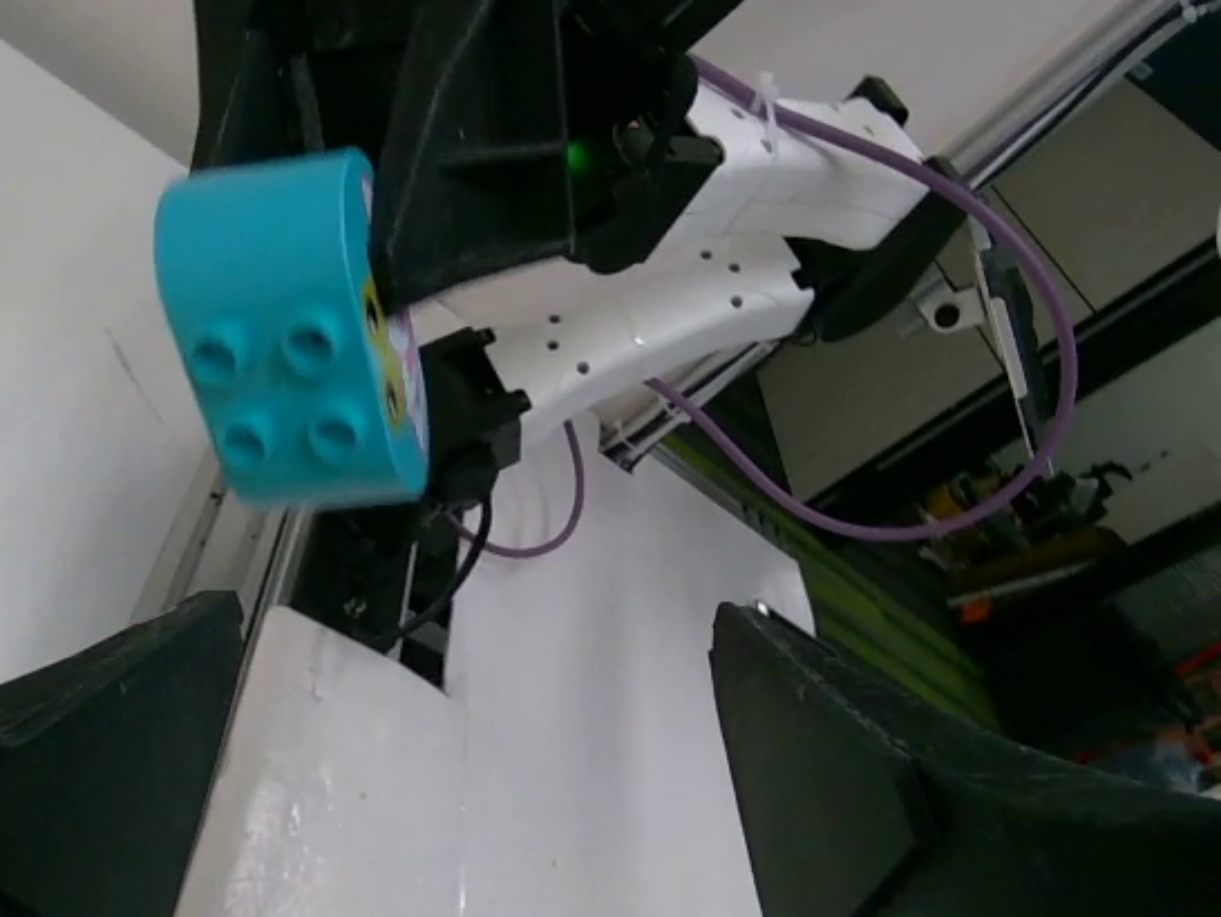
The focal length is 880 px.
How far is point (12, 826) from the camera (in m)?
0.083
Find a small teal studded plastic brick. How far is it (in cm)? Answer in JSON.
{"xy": [305, 379], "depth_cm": 14.0}
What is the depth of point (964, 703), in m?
3.860
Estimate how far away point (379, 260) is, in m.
0.146
